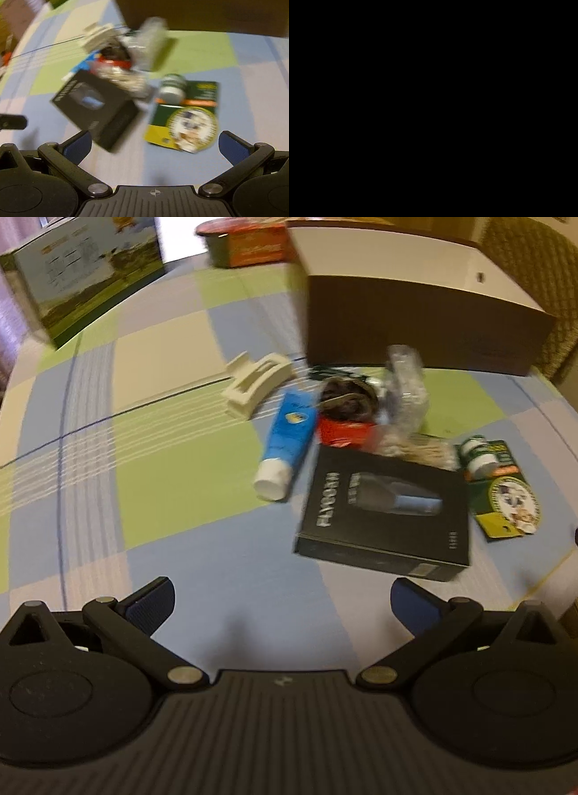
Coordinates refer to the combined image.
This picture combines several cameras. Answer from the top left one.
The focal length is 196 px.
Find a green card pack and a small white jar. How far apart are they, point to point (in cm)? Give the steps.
Green card pack: at (185, 115), depth ≈ 26.6 cm
Small white jar: at (172, 87), depth ≈ 26.7 cm
Offset across the image ≈ 4.2 cm
Depth offset = 26.7 - 26.6 = 0.1 cm
Total distance = sqrt(offset across the image^2 + depth offset^2) = sqrt(4.2^2 + 0.1^2) = 4.2 cm
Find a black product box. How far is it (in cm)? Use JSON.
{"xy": [96, 106], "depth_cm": 25.7}
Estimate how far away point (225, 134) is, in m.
0.117
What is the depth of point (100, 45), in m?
0.419
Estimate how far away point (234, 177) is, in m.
0.062
